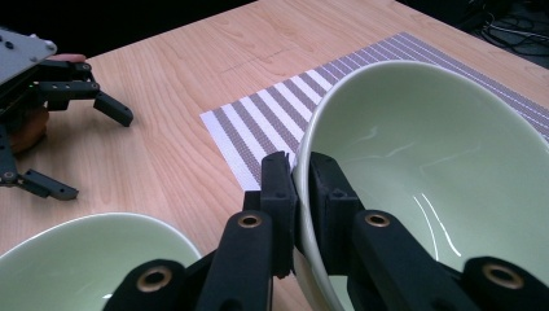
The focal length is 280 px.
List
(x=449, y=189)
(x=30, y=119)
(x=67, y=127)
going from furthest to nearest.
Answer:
(x=67, y=127) → (x=30, y=119) → (x=449, y=189)

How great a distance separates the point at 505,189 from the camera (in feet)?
0.434

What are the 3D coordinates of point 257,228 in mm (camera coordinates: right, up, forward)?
(-4, -17, 66)

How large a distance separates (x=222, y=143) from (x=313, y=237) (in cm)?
22.3

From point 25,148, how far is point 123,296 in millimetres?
328

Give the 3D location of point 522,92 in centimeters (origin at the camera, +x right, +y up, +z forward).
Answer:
(26.8, 6.8, 30.2)

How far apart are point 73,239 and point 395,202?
0.626 ft

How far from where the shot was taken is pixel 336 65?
13.97 inches

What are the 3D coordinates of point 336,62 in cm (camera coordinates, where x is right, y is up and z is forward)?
(7.9, 11.8, 35.7)

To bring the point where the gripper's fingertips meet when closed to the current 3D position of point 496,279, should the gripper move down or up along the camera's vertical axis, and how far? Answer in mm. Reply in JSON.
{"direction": "down", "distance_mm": 17}

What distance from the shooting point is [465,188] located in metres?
0.156

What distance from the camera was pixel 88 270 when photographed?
0.576ft

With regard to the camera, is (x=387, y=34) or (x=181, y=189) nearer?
(x=181, y=189)

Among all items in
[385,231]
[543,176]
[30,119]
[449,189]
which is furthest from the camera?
[30,119]

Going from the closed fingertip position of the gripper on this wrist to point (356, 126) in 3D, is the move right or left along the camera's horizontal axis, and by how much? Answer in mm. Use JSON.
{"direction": "right", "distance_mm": 39}

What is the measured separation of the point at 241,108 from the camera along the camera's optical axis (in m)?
0.318

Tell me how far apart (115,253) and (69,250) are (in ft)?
0.081

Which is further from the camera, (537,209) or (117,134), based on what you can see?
(117,134)

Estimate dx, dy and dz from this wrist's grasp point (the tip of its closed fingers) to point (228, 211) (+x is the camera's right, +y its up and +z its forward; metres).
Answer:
(-0.047, -0.041, 0.126)

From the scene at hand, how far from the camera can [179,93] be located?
13.50 inches

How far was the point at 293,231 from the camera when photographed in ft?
0.251

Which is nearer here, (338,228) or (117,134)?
(338,228)

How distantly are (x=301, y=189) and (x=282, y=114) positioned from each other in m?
0.228

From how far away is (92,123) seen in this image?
32.2 centimetres

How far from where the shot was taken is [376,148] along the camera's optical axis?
17.2 cm

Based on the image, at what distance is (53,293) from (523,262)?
24.3cm

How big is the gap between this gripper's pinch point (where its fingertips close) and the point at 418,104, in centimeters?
8.7
